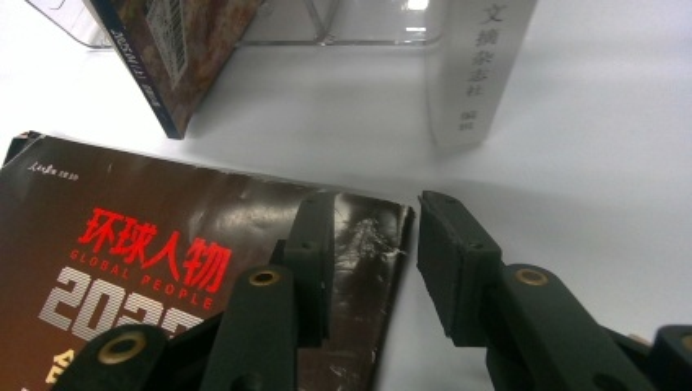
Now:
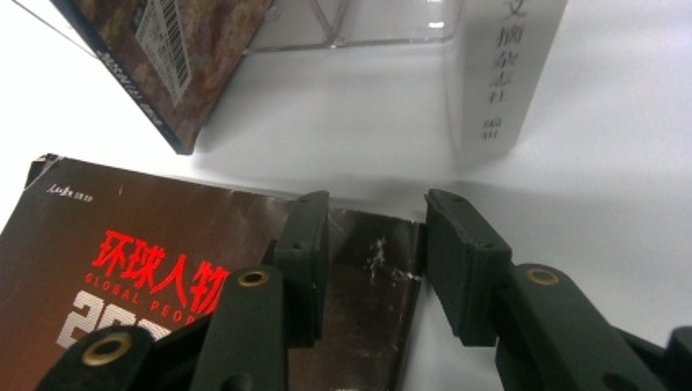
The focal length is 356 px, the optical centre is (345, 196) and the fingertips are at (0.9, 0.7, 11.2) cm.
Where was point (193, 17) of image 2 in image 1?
[192, 6]
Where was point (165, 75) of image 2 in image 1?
[167, 59]
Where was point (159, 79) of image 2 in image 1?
[161, 61]
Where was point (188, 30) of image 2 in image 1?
[187, 18]
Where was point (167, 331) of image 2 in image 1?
[160, 304]
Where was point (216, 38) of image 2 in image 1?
[210, 29]
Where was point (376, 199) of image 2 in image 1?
[364, 184]
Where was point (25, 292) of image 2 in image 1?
[2, 270]
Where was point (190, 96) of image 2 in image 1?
[185, 83]
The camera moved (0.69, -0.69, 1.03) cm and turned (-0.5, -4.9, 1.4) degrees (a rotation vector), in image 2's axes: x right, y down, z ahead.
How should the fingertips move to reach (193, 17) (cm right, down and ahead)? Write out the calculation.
In image 1: (192, 6)
Lens distortion: small
Corrected for the turn = (192, 6) rotated by (0.5, 4.9, -1.4) degrees = (222, 12)
Parallax in x = 222 - 193 = 29 px
Pixels from centre = 222 - 345 = -123 px
Depth = (focal length * move right - pixels from centre * move ahead) / parallax = (356 * 0.69 - (-123) * 1.03) / 29 = (245.64 - (-126.69)) / 29 = 372.33 / 29 = 12.8 cm
Right of the camera = (x - centre x) * depth / focal length = (193 - 345) * 12.8 / 356 = -5.5 cm
Down from the camera = (y - centre y) * depth / focal length = (17 - 196) * 12.8 / 356 = -6.4 cm
Offset = (right, down, depth) - fingertips = (-5.5, -6.4, 12.8) - (0.9, 0.7, 11.2) = (-6.4, -7.1, 1.6) cm
Between the fingers? no
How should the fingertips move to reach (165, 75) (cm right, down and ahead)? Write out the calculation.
In image 1: (167, 59)
Lens distortion: small
Corrected for the turn = (167, 59) rotated by (0.5, 4.9, -1.4) degrees = (200, 65)
Parallax in x = 200 - 165 = 35 px
Pixels from centre = 200 - 345 = -145 px
Depth = (focal length * move right - pixels from centre * move ahead) / parallax = (356 * 0.69 - (-145) * 1.03) / 35 = (245.64 - (-149.35)) / 35 = 394.99 / 35 = 11.3 cm
Right of the camera = (x - centre x) * depth / focal length = (165 - 345) * 11.3 / 356 = -5.7 cm
Down from the camera = (y - centre y) * depth / focal length = (75 - 196) * 11.3 / 356 = -3.8 cm
Offset = (right, down, depth) - fingertips = (-5.7, -3.8, 11.3) - (0.9, 0.7, 11.2) = (-6.6, -4.5, 0.1) cm
Between the fingers? no
